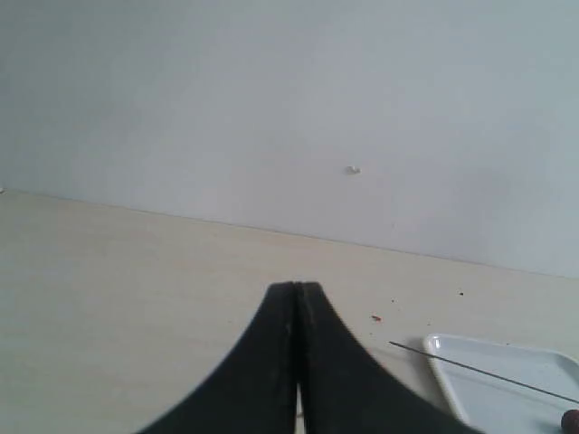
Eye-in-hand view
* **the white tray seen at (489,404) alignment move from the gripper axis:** right by 193 millimeters and down by 269 millimeters
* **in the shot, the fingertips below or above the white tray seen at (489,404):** above
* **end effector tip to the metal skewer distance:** 419 millimeters
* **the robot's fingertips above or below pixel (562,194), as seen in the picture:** below
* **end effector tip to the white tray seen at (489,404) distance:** 407 millimeters
